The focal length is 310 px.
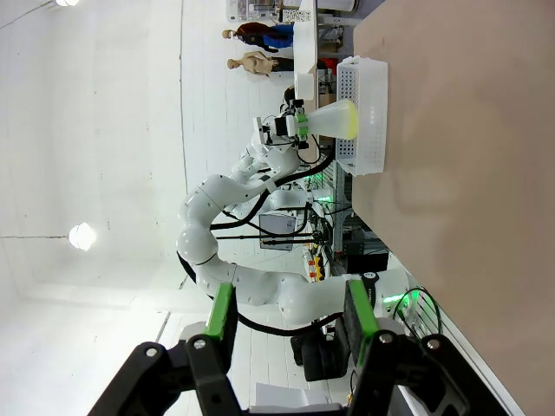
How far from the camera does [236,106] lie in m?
3.92

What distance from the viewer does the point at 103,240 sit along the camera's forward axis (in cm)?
408.1

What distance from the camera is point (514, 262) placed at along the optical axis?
0.993ft

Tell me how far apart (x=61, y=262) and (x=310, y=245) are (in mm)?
3897

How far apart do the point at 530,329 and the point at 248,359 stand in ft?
10.03

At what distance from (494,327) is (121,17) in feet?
15.42

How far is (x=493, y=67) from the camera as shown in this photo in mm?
309

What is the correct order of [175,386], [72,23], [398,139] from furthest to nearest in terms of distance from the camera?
[72,23]
[398,139]
[175,386]

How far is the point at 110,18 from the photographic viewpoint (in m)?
3.22

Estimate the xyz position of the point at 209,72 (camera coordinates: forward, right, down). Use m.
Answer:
(3.705, -0.921, -1.824)

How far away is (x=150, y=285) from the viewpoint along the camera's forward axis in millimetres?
3715

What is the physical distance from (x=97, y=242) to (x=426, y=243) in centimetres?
463.3

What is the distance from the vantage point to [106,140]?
3.71 metres

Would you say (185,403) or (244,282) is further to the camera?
(185,403)

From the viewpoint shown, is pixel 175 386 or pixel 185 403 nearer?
pixel 175 386

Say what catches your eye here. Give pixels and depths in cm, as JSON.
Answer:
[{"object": "white-capped flask", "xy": [335, 120], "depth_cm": 78.1}, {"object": "ceiling lamp", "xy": [81, 237], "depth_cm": 396.6}]

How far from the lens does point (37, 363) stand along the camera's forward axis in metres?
2.21

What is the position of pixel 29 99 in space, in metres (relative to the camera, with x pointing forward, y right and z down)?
(3.156, -3.501, -1.595)
